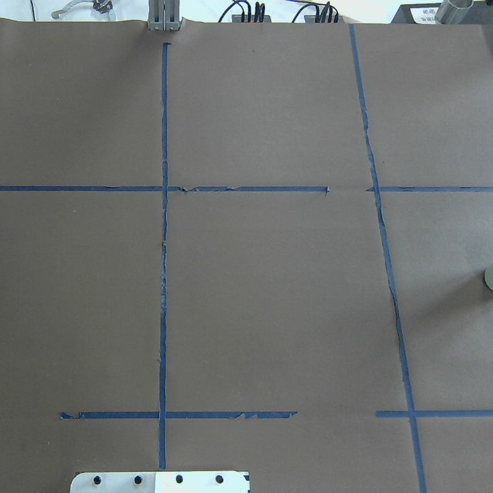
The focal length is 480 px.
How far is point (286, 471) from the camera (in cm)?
73.2
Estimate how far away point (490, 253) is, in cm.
85.8
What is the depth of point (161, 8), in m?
0.97
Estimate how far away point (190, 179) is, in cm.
90.7
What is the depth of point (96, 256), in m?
0.85
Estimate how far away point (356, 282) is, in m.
0.84
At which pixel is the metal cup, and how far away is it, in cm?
(447, 12), 107.7 cm
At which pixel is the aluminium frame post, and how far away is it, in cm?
(163, 14), 98.6 cm
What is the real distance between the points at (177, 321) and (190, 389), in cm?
11.3
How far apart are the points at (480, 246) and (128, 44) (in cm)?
79.4
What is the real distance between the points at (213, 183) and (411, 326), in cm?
42.5
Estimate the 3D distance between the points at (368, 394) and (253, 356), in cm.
19.1
